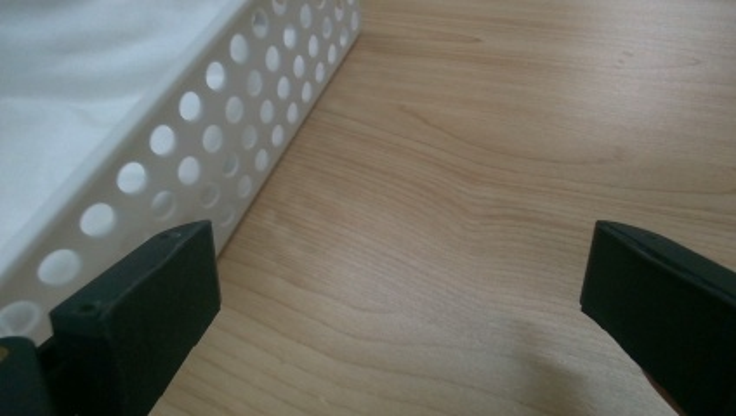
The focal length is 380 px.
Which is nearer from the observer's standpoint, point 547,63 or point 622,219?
point 622,219

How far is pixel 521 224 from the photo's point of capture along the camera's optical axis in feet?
0.47

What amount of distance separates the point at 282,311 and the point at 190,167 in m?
0.06

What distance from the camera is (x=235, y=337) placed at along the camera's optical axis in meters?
0.14

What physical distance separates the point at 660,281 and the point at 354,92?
161mm

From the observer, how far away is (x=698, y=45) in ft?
0.57

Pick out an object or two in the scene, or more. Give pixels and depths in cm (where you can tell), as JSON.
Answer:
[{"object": "cloth", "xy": [78, 96]}, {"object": "perforated wall", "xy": [216, 130], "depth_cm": 13.0}]

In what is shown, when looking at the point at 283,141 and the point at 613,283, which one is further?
the point at 283,141

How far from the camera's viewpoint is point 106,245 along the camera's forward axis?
0.10 m

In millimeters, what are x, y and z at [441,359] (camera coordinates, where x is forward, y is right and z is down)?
(125, 25, 51)

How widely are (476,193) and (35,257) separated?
5.49 inches

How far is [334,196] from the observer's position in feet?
0.54

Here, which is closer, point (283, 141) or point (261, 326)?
point (261, 326)

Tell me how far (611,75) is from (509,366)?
5.61 inches

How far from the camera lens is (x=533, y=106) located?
173 millimetres

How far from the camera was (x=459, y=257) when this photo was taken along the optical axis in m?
0.14

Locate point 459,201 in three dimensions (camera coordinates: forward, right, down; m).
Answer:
(0.154, 0.037, -0.002)

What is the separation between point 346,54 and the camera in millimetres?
214
